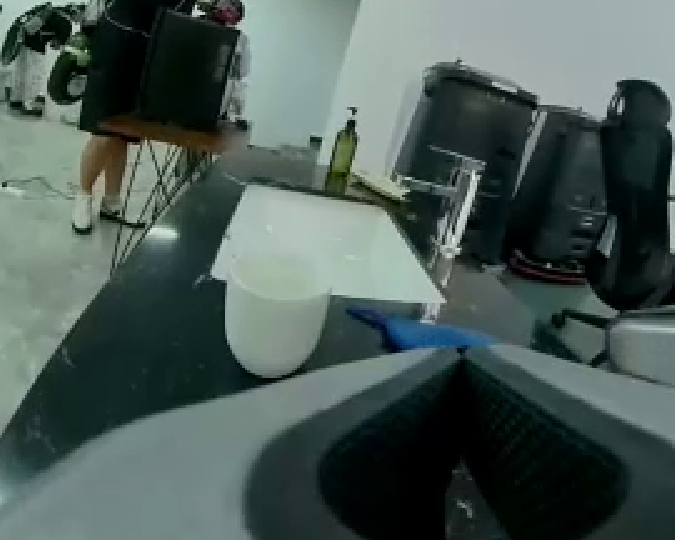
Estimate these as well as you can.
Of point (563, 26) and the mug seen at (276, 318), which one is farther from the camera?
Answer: Point (563, 26).
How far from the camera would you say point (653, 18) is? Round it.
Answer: 76 inches.
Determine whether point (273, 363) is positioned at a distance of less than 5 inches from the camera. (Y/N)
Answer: N.
